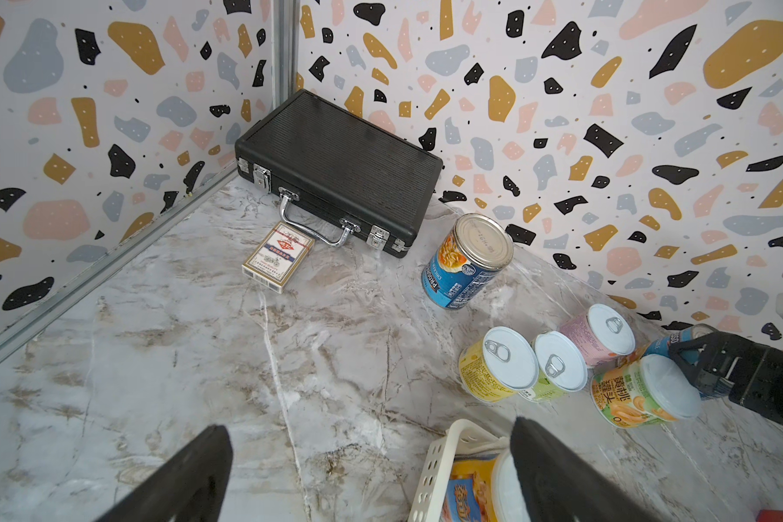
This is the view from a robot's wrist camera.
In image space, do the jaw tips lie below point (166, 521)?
No
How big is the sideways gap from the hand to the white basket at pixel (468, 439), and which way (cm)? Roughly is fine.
9 centimetres right
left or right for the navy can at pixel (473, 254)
Right
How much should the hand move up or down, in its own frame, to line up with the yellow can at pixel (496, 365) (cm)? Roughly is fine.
16 centimetres down
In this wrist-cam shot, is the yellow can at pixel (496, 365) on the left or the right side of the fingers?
Right
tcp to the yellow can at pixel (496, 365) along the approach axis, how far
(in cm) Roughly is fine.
Roughly 20 centimetres
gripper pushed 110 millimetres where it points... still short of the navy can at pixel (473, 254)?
Yes
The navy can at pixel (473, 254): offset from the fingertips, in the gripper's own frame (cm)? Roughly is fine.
13 centimetres right, 6 centimetres down and 27 centimetres forward
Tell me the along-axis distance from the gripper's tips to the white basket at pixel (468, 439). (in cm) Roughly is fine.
Roughly 12 centimetres
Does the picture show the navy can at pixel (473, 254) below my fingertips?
No
